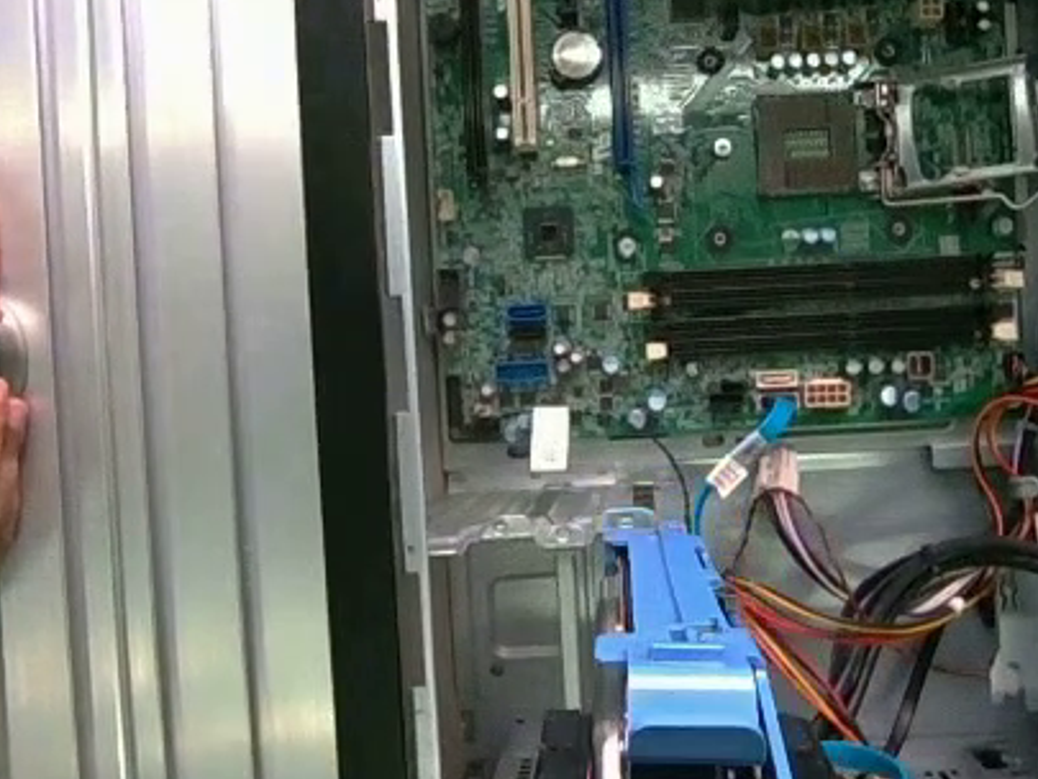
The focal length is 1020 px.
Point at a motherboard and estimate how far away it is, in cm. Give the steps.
Location: (734, 131)
Edge pixels: (432, 156), (1037, 135)
Apparent size = sqrt((1037 - 432)^2 + (156 - 135)^2) = 605 px
Actual size: about 24.5 cm
Distance from the camera = focal length * actual size / apparent size = 1020 * 24.5 / 605 = 41.3 cm
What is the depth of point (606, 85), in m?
0.426
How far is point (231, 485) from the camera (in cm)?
44.9
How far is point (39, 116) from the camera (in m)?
0.451
